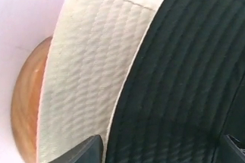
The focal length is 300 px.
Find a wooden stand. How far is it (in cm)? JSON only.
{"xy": [29, 99], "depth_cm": 24.2}
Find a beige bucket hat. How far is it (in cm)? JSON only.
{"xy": [83, 74], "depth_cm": 15.3}
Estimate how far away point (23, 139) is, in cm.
24.4
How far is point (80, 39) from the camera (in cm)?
15.2
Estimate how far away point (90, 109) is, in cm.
15.6
